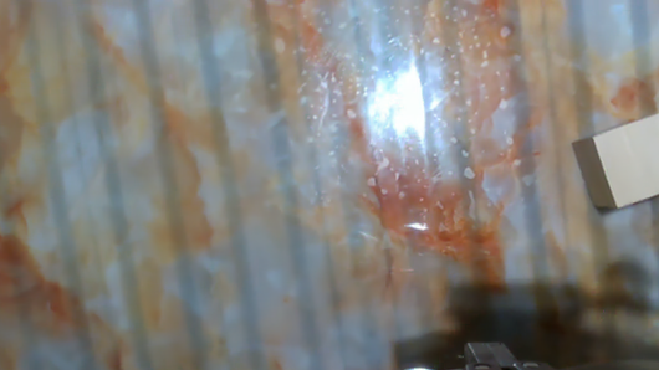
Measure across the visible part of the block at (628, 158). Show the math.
True size ~ 4.9 cm
Endpoints: (618, 128), (642, 199)
Size in pixels = sqrt((642 - 618)**2 + (199 - 128)**2) = 75 px
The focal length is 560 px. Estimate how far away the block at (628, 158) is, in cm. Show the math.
Distance = focal length * true size / size in pixels = 560 * 4.9 / 75 = 36.6 cm
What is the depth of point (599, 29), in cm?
40.9
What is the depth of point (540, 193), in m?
0.421
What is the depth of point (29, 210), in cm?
44.4
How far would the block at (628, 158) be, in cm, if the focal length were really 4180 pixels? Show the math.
Distance = focal length * true size / size in pixels = 4180 * 4.9 / 75 = 273.1 cm
